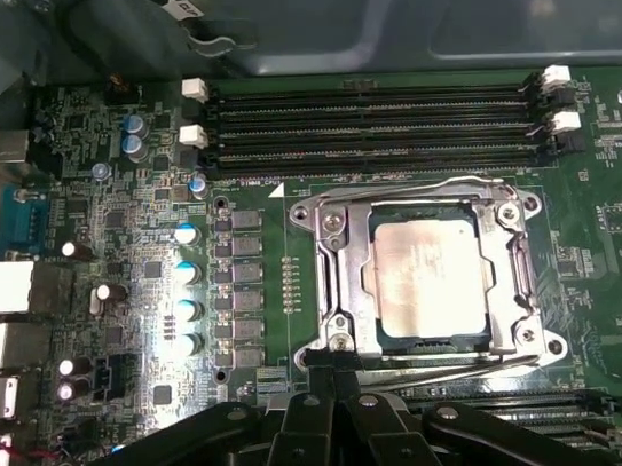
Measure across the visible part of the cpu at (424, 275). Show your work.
True size ≈ 4.5 cm
Opposite edges: (424, 219), (424, 337)
Size in pixels = 337 − 219 = 118 px
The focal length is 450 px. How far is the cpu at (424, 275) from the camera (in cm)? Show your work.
Distance from the camera = focal length × true size ÷ size in pixels = 450 × 4.5 ÷ 118 = 17.2 cm
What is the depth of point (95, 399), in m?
0.16
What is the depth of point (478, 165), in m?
0.19
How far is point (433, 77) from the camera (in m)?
0.20
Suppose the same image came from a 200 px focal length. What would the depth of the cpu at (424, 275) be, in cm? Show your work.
Distance from the camera = focal length × true size ÷ size in pixels = 200 × 4.5 ÷ 118 = 7.6 cm
